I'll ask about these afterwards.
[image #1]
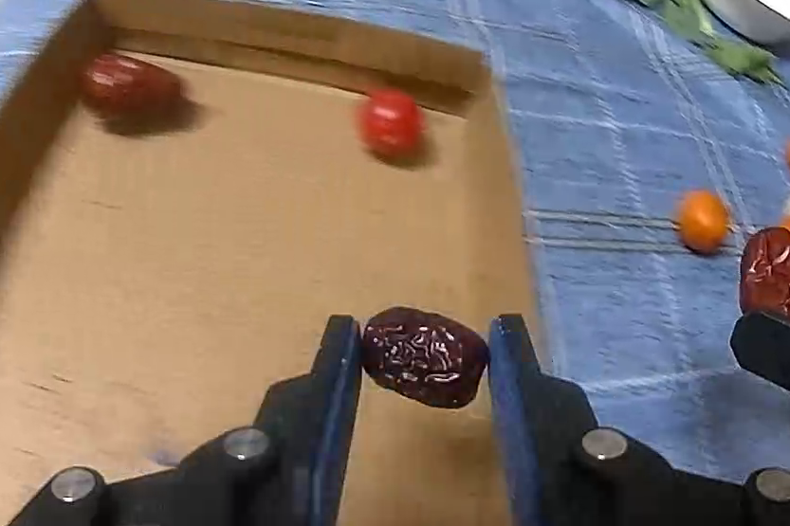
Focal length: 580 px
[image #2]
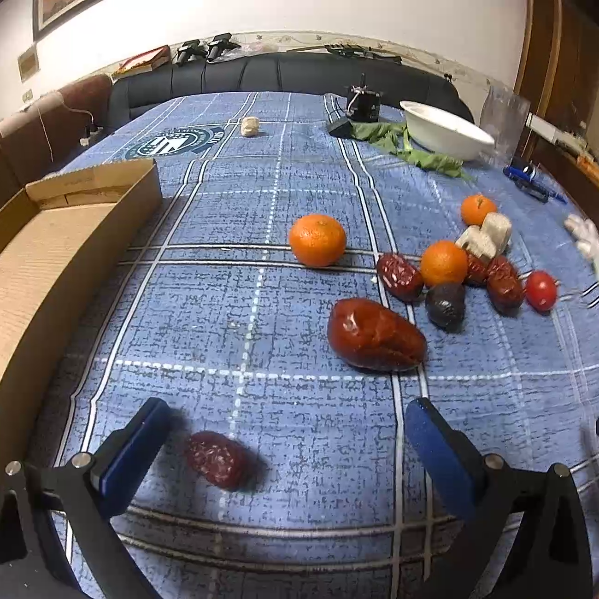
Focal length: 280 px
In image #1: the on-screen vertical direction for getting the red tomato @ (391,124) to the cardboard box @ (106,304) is down
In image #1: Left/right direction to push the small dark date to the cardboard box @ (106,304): left.
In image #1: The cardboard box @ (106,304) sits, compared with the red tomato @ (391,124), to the left in the photo.
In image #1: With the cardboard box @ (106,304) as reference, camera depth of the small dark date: closer.
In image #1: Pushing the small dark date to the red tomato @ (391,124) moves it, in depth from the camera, farther
